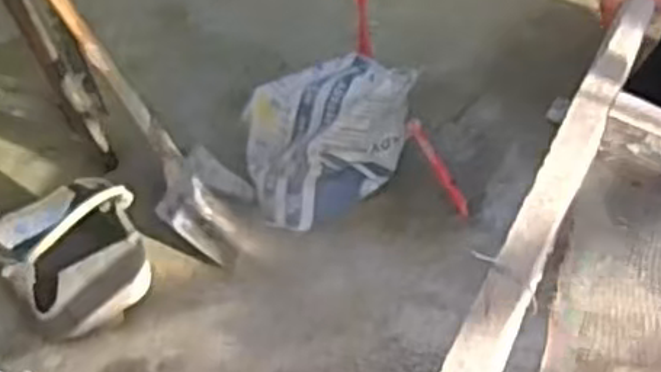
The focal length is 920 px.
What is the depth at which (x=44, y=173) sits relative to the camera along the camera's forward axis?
2308 mm

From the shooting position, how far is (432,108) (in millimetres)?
2333

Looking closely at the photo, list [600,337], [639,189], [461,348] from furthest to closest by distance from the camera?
[639,189], [600,337], [461,348]

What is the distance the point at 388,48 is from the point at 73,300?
1479 mm

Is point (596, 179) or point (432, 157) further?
point (432, 157)

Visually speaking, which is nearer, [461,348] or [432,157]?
[461,348]

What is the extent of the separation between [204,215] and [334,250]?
30.9 centimetres

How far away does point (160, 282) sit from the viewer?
6.457 feet

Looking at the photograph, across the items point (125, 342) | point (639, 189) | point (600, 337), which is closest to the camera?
point (600, 337)

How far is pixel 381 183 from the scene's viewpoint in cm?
208.4

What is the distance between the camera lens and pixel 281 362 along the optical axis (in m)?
1.85

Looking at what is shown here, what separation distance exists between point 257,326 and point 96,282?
0.34 meters

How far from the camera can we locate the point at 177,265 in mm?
2012

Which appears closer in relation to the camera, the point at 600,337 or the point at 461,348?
the point at 461,348

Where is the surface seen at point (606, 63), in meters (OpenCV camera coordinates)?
(0.326, -0.145, 1.080)

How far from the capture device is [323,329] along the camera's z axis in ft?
6.24

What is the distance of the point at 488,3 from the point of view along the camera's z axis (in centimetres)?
272.5

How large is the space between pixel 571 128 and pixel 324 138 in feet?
3.21

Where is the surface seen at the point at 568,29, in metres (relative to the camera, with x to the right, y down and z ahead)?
(0.668, -0.436, 2.571)

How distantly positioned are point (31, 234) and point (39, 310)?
0.19 m

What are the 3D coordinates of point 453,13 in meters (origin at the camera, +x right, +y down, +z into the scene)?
(0.375, -0.519, 2.801)

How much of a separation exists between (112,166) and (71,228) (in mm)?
537

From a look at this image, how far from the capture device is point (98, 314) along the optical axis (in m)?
1.82
